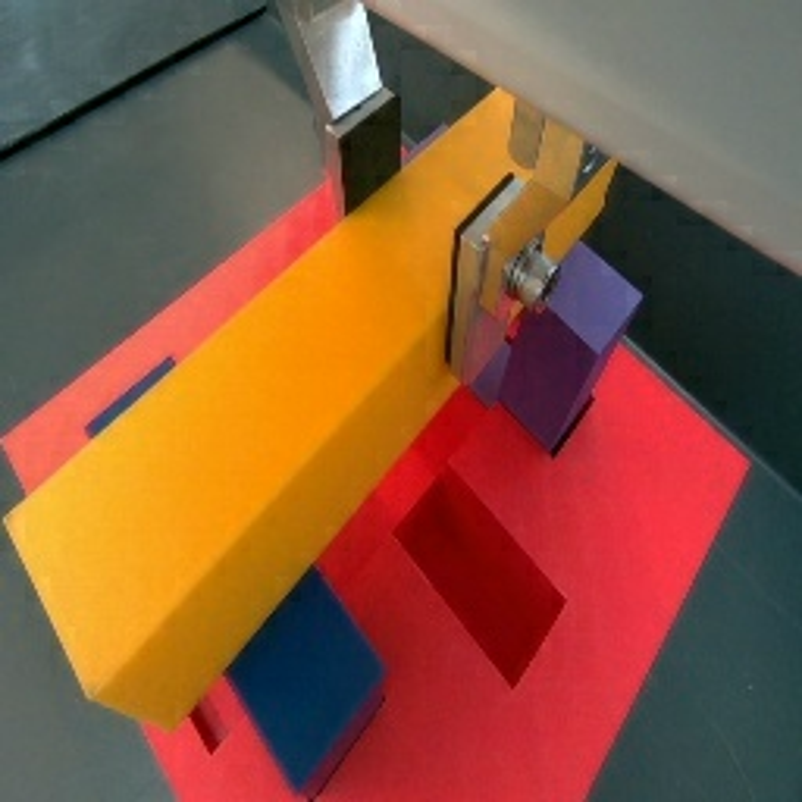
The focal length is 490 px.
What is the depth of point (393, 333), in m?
0.118
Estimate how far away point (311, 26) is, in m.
0.113
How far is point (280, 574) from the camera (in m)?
0.116
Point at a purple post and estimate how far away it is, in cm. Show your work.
Pixel: (559, 358)
Opposite edges: (521, 324), (602, 366)
Span in the image = √((602 - 521)² + (366 - 324)²) = 91 px
Real span ≈ 3.2 cm
Distance from the camera = focal length · real span / span in the image = 490 · 3.2 / 91 = 17.2 cm
